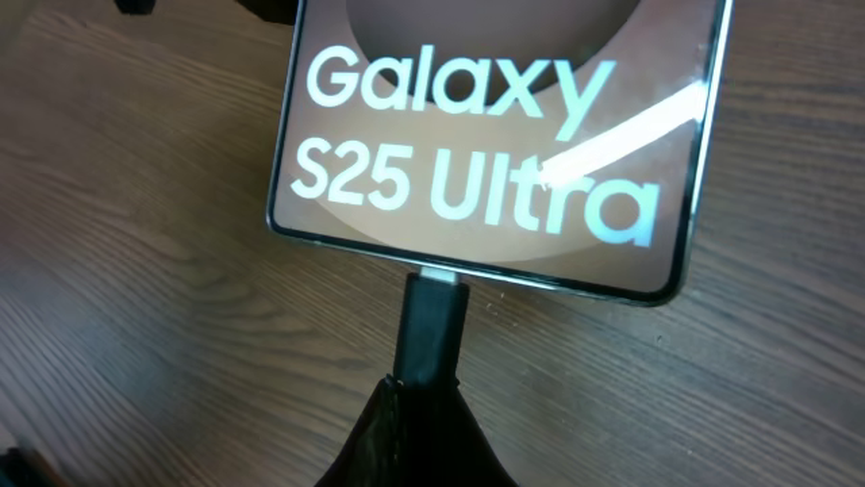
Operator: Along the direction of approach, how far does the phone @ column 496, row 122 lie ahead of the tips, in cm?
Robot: 0.6 cm
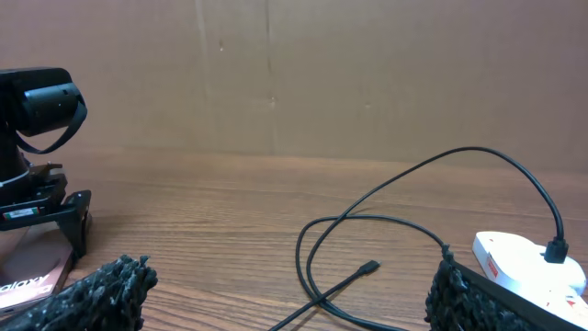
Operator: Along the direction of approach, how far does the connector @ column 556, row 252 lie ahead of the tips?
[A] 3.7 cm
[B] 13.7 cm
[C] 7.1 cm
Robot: B
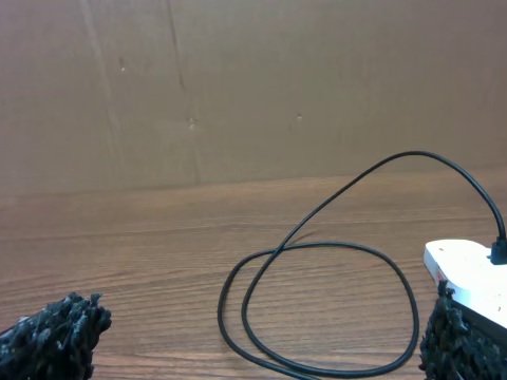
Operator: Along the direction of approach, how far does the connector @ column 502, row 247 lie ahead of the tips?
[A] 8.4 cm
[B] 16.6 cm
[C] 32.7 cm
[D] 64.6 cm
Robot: B
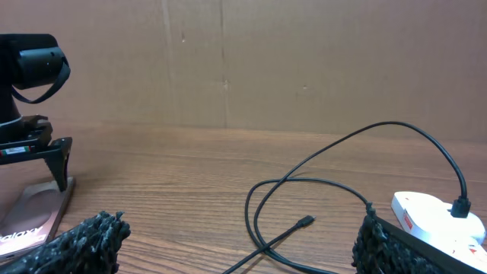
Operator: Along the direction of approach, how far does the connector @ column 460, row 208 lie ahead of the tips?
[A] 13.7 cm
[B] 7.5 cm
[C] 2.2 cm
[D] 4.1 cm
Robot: A
